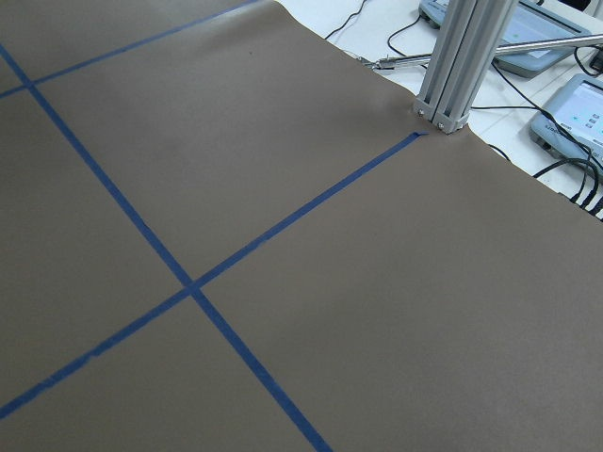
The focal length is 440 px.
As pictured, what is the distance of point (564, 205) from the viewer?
0.509 m

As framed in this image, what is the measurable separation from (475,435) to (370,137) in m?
0.354

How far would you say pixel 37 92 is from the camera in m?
0.582

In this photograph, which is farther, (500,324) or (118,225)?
(118,225)

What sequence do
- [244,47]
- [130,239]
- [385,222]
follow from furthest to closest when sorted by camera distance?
[244,47], [385,222], [130,239]

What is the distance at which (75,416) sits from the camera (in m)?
0.349

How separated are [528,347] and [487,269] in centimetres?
8.5

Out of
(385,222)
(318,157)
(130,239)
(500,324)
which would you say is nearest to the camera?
(500,324)

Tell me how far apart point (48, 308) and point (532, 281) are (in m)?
0.474

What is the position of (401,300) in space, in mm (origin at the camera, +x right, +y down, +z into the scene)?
(97, 75, 427)

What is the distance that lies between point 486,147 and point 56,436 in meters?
0.549

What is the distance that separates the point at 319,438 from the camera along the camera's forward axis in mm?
350

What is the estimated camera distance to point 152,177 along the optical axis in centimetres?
50.4

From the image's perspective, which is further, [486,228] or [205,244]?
[486,228]

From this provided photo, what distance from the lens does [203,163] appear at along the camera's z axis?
0.521 m

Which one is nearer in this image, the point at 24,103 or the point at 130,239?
the point at 130,239

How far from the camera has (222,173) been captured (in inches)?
20.16

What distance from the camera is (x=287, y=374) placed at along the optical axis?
0.379 metres

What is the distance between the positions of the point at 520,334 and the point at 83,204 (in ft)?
1.533

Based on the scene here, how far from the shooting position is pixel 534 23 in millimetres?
898

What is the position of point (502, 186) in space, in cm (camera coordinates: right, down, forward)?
(23.9, -4.5, 52.1)

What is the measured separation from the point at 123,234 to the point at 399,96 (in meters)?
0.406

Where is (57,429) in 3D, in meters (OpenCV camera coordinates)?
(-0.194, 0.163, 0.343)
